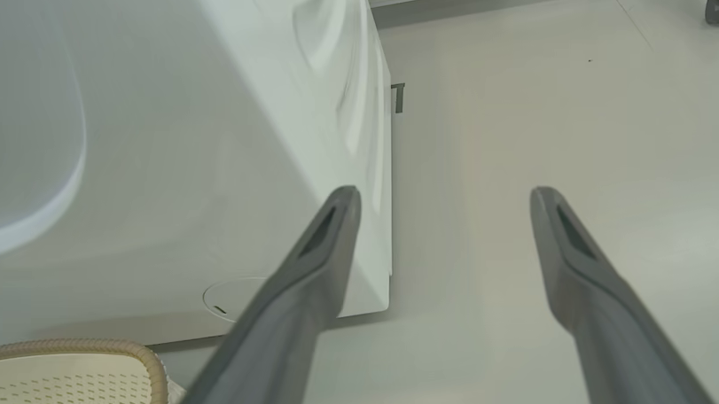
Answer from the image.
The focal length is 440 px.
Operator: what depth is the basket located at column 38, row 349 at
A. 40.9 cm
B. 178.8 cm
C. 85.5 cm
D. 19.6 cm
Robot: A
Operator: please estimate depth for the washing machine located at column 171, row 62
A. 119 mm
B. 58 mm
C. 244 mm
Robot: C
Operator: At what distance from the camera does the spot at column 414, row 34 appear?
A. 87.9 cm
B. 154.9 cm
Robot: A
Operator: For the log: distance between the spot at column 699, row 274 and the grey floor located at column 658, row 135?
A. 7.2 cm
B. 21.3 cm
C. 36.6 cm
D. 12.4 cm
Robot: B
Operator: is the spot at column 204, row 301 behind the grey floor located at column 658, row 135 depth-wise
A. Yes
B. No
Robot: B
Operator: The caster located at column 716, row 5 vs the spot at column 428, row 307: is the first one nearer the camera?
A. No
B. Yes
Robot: A
